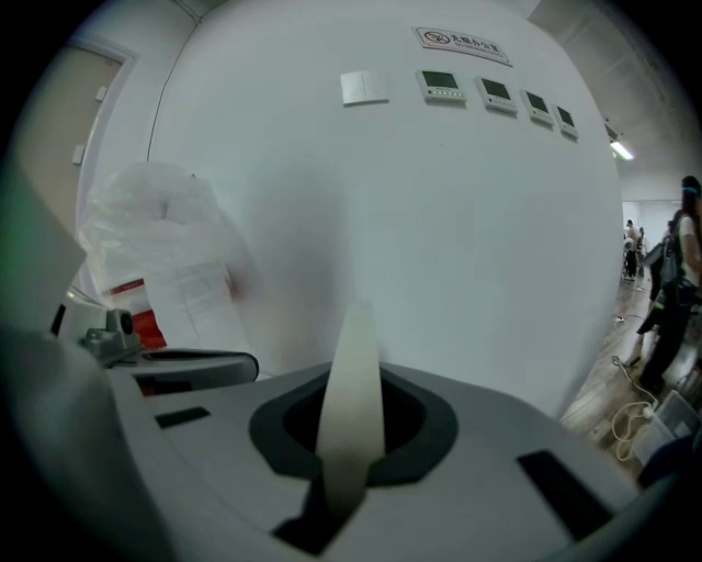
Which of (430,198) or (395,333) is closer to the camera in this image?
(430,198)

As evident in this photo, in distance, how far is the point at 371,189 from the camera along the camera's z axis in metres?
0.26

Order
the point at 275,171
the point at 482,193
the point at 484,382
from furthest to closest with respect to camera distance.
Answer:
the point at 484,382
the point at 275,171
the point at 482,193

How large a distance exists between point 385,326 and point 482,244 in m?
0.24

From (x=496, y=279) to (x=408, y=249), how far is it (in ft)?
0.63

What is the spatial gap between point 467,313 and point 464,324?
2.5 cm

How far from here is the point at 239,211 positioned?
0.30 meters

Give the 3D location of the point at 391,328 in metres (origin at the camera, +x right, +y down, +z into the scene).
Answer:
(0.074, 0.097, 0.315)

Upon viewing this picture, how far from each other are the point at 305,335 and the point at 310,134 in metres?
0.41

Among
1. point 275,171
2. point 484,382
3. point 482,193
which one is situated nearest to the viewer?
point 482,193

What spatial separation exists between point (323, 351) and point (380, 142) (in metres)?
0.44

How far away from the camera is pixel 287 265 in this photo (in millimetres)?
314

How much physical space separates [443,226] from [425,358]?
272 millimetres

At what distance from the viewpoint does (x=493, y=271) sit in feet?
0.86

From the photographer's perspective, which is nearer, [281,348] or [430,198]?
[430,198]

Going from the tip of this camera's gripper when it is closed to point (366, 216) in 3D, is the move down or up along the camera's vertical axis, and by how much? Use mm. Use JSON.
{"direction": "up", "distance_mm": 164}

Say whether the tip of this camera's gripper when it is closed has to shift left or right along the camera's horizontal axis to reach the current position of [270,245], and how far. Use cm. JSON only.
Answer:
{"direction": "left", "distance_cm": 16.2}

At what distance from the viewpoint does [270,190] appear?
28.6cm

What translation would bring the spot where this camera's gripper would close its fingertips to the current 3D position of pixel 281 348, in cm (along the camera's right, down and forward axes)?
(-16.6, 11.1, 25.1)

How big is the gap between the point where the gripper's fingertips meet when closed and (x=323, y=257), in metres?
0.22

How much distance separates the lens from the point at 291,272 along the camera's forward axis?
316 mm

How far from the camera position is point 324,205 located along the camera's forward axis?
281mm

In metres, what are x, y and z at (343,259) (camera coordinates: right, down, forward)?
(-0.018, -0.037, 0.297)

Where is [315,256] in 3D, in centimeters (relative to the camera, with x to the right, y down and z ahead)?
(-7.2, -4.5, 30.3)

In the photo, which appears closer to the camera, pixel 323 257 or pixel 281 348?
pixel 323 257

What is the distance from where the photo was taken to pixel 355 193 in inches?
10.60

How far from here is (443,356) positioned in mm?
316
